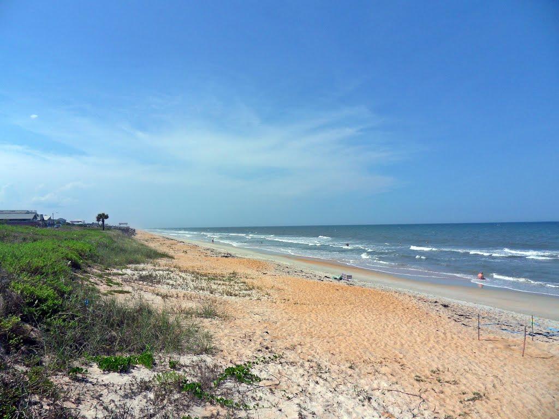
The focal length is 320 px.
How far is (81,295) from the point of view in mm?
7184

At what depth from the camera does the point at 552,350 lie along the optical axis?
978cm

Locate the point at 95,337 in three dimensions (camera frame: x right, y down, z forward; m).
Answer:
(-3.29, 2.31, 5.66)

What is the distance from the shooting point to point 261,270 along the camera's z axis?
78.1 feet

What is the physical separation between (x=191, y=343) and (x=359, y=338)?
17.3ft

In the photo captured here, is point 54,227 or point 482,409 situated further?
point 54,227

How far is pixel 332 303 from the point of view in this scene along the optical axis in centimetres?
1422

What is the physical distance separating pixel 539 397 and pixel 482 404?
167 centimetres

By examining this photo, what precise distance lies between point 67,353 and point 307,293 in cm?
1211

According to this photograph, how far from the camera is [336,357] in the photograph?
788 centimetres

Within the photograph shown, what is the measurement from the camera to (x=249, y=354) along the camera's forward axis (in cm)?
706

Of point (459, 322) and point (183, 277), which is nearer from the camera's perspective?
point (459, 322)

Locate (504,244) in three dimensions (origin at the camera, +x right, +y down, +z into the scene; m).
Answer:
(36.72, 5.67, 51.62)

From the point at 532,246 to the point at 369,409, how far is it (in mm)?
54637

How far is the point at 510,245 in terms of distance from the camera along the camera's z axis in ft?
159

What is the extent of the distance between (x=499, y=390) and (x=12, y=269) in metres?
11.3

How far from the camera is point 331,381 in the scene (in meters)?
6.55

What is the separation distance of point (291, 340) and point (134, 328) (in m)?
4.14

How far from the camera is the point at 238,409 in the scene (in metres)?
4.88

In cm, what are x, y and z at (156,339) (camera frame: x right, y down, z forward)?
(-251, 267, 647)

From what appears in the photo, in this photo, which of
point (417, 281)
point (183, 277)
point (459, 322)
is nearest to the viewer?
point (459, 322)

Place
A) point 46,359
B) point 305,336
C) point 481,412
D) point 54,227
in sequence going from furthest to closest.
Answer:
point 54,227, point 305,336, point 481,412, point 46,359

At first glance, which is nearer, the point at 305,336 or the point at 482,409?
the point at 482,409
